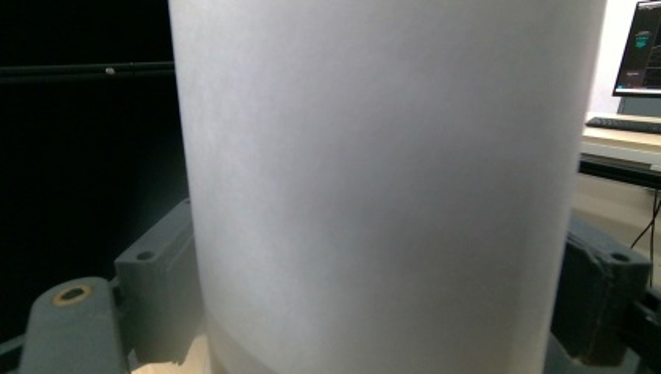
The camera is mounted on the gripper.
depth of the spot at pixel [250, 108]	4.9 centimeters.
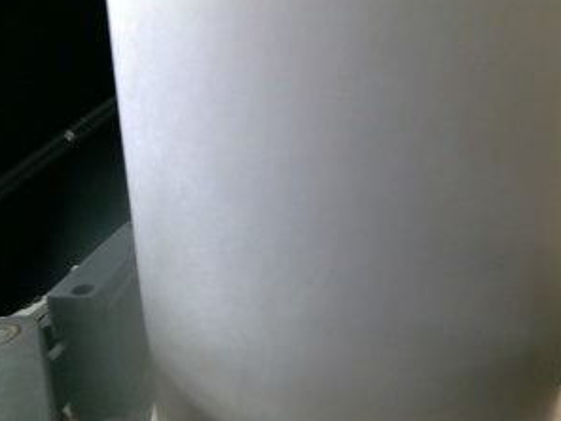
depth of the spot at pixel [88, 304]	6.6 centimeters.
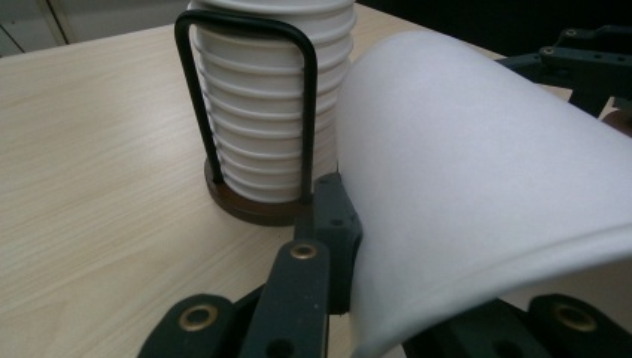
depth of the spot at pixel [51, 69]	34.8 centimeters.
